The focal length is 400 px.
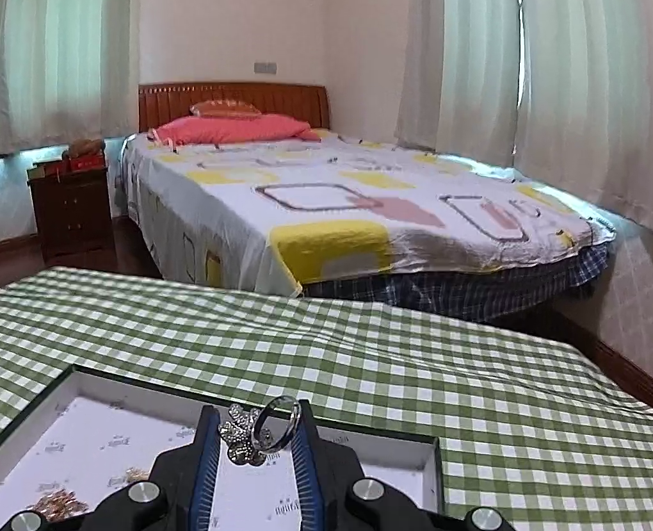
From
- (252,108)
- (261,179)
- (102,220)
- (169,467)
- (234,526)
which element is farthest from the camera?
(252,108)

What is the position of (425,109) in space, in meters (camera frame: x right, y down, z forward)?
(0.553, -0.840, 1.951)

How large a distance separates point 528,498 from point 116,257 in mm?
2068

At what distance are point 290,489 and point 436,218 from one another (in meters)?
0.69

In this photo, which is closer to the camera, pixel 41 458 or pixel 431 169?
pixel 41 458

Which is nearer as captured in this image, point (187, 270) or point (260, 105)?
point (187, 270)

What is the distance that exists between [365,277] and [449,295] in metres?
0.25

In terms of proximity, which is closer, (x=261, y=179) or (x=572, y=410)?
(x=572, y=410)

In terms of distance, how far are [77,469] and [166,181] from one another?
1.03 meters

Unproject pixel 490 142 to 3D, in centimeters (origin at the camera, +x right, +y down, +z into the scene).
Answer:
(76.6, -57.6, 164.1)

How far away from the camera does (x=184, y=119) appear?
208.2 cm

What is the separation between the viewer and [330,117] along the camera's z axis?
2.82 metres

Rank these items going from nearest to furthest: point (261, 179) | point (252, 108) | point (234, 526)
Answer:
1. point (234, 526)
2. point (261, 179)
3. point (252, 108)

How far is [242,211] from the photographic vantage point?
662 millimetres

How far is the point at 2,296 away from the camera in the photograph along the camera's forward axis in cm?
45.8

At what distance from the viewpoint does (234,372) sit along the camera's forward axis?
0.37 meters

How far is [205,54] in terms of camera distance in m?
2.27

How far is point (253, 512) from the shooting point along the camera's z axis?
0.736 ft

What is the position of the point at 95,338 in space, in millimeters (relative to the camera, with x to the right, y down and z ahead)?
(-264, 80, 391)

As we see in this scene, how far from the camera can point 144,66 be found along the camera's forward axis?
6.785 feet

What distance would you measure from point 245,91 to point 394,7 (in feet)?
3.77

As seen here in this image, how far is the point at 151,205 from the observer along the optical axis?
1.30m

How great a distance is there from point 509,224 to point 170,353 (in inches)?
36.98
